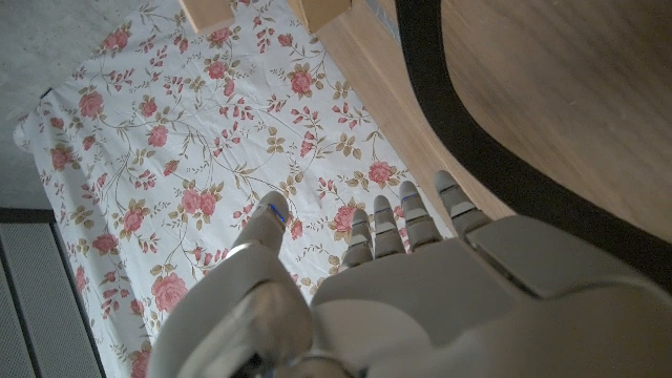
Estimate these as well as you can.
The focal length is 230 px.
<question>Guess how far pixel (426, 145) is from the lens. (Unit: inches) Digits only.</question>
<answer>13.9</answer>
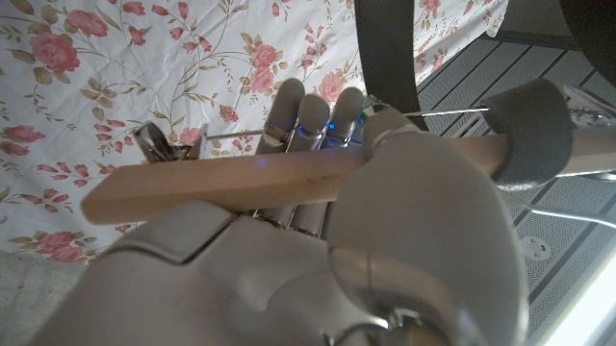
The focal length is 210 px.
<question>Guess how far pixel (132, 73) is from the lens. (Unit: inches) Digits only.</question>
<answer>15.1</answer>
